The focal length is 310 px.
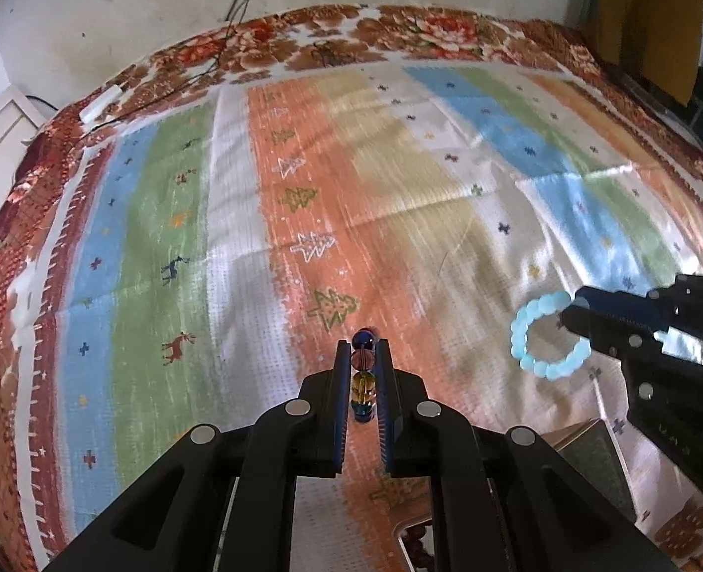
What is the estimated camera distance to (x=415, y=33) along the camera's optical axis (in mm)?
595

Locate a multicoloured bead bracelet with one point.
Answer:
(363, 381)

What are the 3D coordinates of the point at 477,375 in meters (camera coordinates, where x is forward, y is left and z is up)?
(0.216, -0.097, -0.070)

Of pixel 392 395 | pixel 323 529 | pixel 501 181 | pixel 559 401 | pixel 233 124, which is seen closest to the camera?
pixel 392 395

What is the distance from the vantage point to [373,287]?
0.261 m

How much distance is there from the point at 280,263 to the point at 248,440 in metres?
0.217

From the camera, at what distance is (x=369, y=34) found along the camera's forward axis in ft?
1.929

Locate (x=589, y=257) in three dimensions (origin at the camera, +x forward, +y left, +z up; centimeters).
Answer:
(26.5, -26.5, 3.0)

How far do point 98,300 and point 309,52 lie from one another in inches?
25.93

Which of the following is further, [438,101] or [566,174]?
[438,101]

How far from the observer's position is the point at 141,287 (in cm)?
26.1

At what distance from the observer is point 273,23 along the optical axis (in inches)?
23.13

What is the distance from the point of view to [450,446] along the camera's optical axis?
63 millimetres

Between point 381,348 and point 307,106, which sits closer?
point 381,348

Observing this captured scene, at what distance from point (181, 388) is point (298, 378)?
10.0 cm

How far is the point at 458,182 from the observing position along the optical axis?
31.8 cm

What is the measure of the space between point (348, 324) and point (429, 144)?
0.262 m

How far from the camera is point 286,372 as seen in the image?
221mm

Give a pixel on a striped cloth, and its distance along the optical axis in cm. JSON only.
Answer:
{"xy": [307, 197], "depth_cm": 31.8}
